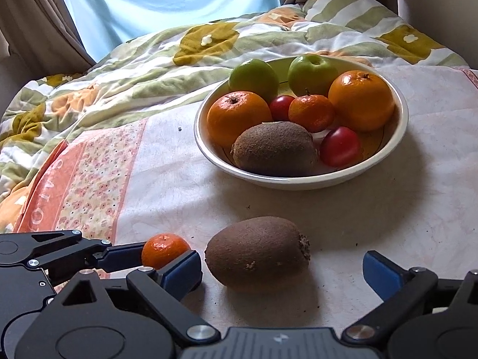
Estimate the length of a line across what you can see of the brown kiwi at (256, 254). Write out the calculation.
Actual span ≈ 4.6 cm
Opposite edges: (254, 218), (260, 291)
Apparent span = sqrt((260 - 254)^2 + (291 - 218)^2) = 73 px
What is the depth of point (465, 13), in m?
0.67
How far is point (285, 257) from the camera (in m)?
0.15
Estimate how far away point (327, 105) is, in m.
0.22
